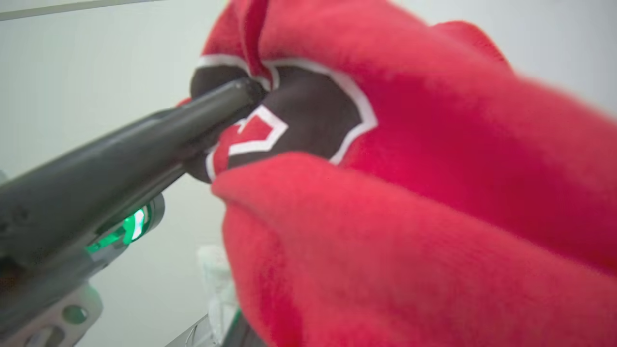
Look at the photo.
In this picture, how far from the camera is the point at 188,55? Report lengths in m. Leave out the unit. 0.509
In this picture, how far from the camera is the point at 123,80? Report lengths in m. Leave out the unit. 0.467
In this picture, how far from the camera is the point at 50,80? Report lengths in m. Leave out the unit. 0.419
